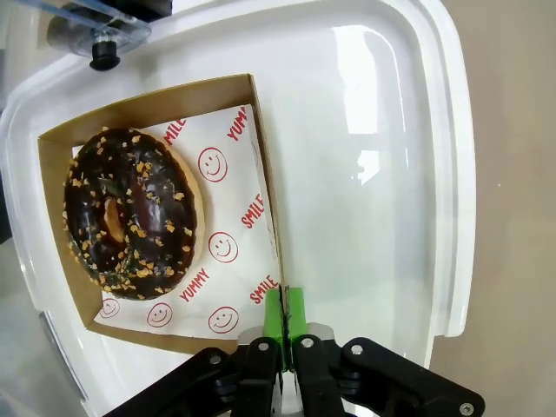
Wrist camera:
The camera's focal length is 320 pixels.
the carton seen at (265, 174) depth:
143 mm
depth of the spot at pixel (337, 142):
143 mm
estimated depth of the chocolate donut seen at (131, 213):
134 mm
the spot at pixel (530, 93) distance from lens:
120 mm
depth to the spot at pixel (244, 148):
148 mm
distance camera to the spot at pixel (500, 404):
161 mm
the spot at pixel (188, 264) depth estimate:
149 mm
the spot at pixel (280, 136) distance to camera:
148 mm
